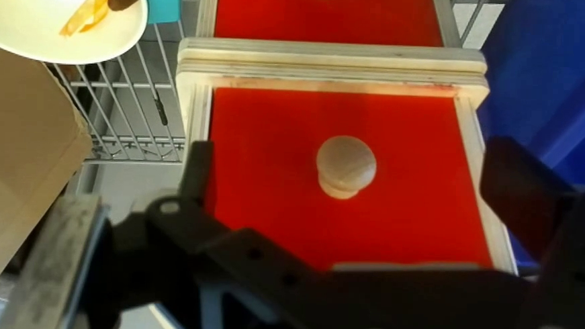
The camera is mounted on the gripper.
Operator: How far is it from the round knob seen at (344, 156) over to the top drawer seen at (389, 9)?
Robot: 98mm.
